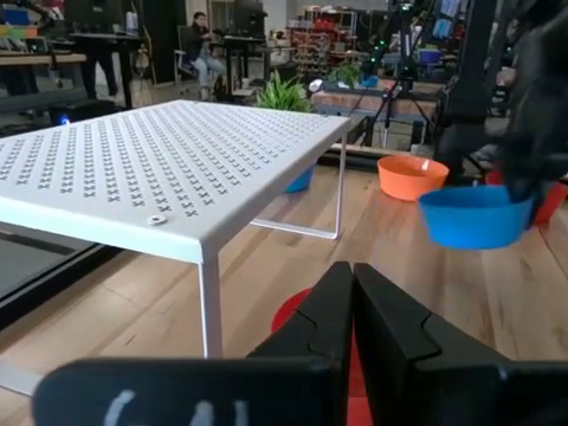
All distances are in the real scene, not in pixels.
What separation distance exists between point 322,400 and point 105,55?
4424 mm

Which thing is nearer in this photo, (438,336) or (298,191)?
(438,336)

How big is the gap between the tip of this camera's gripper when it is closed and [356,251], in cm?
37.1

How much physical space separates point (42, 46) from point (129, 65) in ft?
2.35

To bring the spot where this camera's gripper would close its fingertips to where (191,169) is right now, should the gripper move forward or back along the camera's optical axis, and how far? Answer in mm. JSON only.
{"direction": "forward", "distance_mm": 157}

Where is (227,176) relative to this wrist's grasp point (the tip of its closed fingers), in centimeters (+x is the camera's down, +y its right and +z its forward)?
(-4.3, -5.7, 14.4)

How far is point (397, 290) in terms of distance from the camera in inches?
3.27

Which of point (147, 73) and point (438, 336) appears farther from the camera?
point (147, 73)

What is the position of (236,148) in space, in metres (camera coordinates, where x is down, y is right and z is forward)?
(-0.052, -0.037, 0.313)

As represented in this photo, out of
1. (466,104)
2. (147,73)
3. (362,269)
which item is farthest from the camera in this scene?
(147,73)

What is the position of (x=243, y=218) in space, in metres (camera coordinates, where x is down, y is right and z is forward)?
(0.003, -0.022, 0.213)

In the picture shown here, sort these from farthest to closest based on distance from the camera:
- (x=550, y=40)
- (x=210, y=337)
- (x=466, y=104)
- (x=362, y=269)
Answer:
1. (x=466, y=104)
2. (x=550, y=40)
3. (x=210, y=337)
4. (x=362, y=269)

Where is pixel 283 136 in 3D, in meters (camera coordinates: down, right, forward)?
(-0.070, 0.000, 0.356)

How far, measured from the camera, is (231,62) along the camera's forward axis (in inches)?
177.97

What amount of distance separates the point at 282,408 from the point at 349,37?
15.653 feet

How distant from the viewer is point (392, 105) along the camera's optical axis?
1666 millimetres

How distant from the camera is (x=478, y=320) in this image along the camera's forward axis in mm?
348

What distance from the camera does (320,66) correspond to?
4499 mm

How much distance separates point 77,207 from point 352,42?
4630 millimetres

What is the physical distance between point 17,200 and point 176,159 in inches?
3.99

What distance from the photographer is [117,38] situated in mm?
3816

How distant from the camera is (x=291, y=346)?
6.0cm

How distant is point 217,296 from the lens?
0.20 meters

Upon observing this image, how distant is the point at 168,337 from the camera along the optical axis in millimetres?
338

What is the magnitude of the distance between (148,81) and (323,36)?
6.530 ft

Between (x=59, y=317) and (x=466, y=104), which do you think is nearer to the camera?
(x=59, y=317)

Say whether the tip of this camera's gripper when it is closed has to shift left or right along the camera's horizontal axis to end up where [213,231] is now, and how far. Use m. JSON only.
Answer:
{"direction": "left", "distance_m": 0.054}
